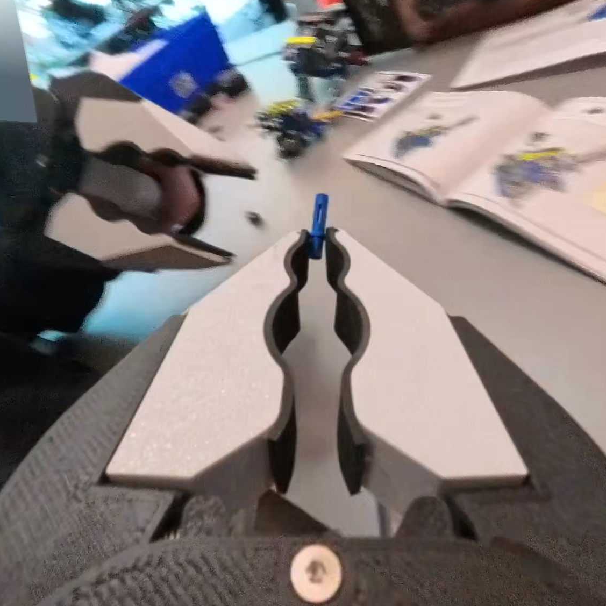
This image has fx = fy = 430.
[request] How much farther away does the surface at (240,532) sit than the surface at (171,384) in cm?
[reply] 10.5cm.
